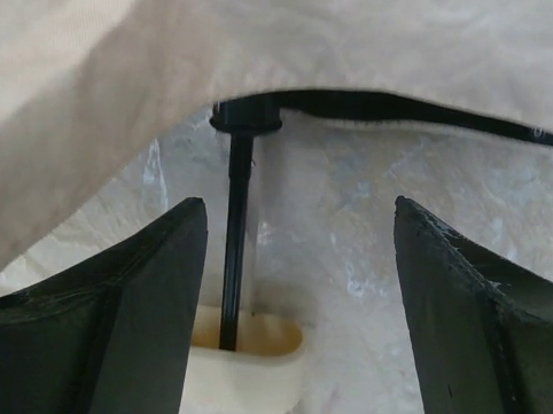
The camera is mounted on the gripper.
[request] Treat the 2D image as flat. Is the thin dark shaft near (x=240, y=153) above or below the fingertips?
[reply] above
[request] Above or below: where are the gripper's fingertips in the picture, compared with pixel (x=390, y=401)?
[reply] above
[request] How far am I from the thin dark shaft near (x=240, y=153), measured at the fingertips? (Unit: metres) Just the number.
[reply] 0.031
